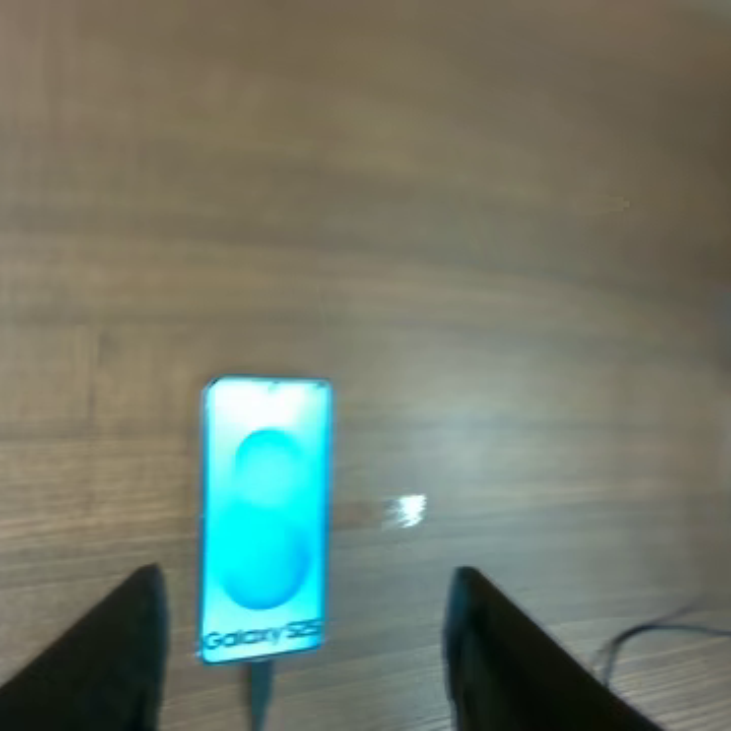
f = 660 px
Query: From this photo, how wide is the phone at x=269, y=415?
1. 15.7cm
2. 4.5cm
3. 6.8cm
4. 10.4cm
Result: 3
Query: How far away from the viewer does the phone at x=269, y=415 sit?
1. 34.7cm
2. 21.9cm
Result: 1
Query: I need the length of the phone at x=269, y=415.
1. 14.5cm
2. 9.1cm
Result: 1
